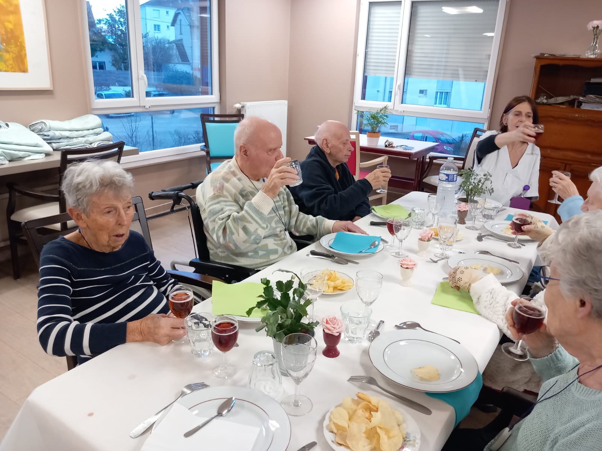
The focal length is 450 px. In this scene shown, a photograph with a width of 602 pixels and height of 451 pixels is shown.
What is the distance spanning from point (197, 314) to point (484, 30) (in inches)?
200

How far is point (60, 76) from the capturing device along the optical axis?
3709 millimetres

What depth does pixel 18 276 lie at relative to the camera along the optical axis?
324cm

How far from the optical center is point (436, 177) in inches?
191

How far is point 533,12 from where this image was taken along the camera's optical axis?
181 inches

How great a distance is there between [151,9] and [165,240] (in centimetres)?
238

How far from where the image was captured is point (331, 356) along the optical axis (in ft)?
3.86

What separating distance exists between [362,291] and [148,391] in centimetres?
66

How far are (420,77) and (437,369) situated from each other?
5.02m

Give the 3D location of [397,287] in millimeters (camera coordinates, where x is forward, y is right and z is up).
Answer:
(1602, 345, -223)

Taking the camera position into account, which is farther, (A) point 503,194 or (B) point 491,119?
(B) point 491,119

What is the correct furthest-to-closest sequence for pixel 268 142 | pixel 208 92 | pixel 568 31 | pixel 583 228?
1. pixel 208 92
2. pixel 568 31
3. pixel 268 142
4. pixel 583 228

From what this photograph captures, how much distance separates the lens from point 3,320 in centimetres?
269

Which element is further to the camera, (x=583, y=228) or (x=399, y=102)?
(x=399, y=102)

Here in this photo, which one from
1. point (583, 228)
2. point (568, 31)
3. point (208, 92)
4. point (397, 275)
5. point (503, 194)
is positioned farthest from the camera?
point (208, 92)

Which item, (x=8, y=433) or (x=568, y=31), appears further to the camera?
(x=568, y=31)

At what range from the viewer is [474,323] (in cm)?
138

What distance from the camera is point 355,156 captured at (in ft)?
14.5

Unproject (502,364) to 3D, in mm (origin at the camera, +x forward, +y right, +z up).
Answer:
(1482, 668, -461)

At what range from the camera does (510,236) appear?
2.14 meters

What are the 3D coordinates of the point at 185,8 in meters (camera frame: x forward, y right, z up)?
(4.87, -1.25, 2.36)

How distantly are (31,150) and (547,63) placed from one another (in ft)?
15.0

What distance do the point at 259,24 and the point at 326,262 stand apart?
455 centimetres
